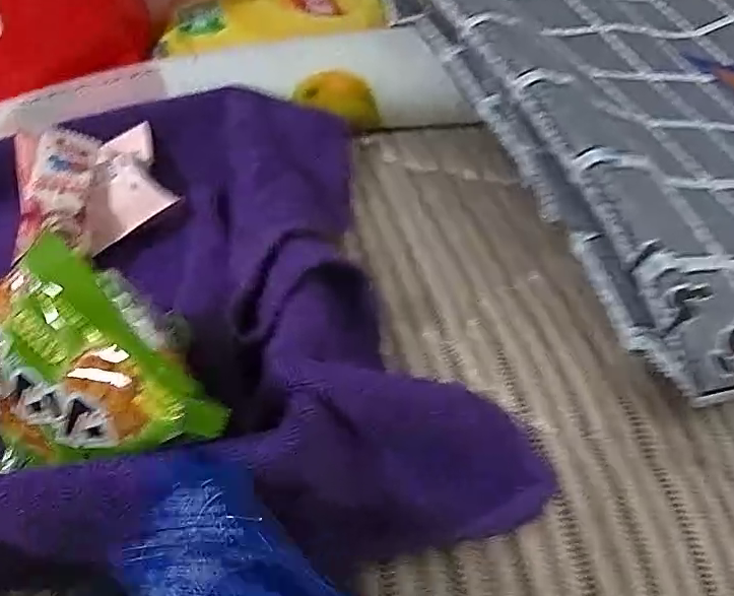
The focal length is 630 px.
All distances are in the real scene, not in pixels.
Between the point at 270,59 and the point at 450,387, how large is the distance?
20.4 centimetres

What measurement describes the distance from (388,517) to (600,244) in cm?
11.9

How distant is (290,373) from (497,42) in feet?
0.566

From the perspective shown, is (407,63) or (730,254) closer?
(730,254)

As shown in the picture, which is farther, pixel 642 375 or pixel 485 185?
pixel 485 185

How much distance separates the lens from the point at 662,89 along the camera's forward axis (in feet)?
0.898

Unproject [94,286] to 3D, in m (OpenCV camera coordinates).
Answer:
(-0.050, -0.003, 0.109)

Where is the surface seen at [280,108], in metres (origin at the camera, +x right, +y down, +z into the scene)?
(-0.033, -0.081, 0.257)

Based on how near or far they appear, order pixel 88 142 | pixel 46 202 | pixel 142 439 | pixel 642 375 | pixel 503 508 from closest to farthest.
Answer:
pixel 142 439 → pixel 503 508 → pixel 642 375 → pixel 46 202 → pixel 88 142

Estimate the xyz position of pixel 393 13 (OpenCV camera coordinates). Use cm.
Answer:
(2.4, -17.2, 35.3)

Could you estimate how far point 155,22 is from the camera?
1.201ft

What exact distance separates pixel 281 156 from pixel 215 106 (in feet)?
0.173

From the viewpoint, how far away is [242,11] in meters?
0.338

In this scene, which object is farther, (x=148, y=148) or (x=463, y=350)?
(x=148, y=148)

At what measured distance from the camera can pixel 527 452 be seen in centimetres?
14.6

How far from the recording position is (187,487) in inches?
3.93

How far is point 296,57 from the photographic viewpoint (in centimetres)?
28.6

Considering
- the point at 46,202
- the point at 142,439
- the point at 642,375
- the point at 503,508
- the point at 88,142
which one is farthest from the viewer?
the point at 88,142

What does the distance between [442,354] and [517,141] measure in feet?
0.340

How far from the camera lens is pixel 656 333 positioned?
17.2cm

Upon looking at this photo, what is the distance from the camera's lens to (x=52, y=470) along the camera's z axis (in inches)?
4.18

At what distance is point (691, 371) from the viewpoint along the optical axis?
0.509ft

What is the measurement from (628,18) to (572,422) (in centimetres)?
27.1
